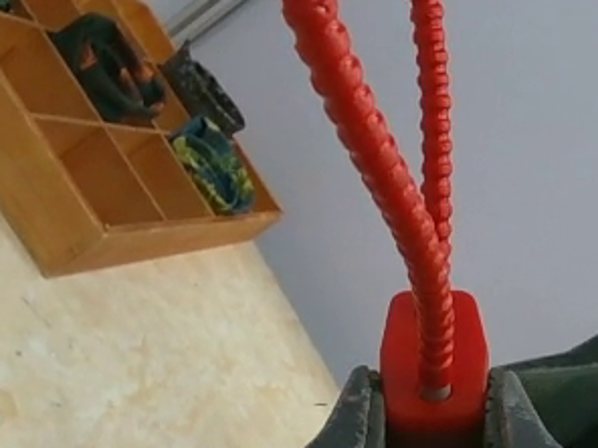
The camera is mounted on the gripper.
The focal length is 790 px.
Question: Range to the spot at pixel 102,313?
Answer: 540 millimetres

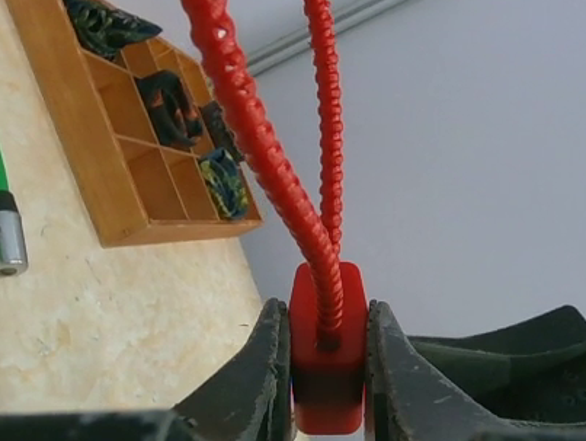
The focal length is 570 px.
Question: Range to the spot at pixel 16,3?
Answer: 531 millimetres

